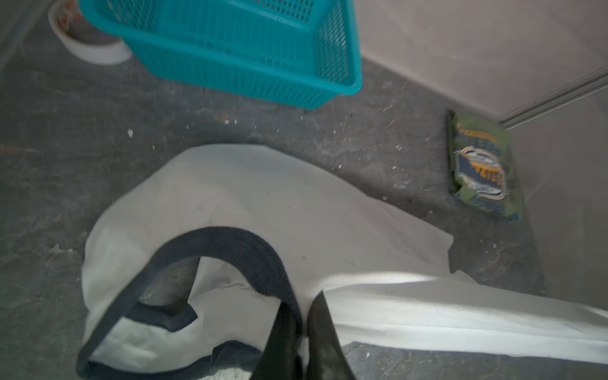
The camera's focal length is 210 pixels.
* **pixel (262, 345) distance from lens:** 24 centimeters.
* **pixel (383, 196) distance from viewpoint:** 43 centimeters.
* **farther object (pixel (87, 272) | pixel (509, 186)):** Pixel (509, 186).
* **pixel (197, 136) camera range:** 33 centimeters.
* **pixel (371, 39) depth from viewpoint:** 51 centimeters.
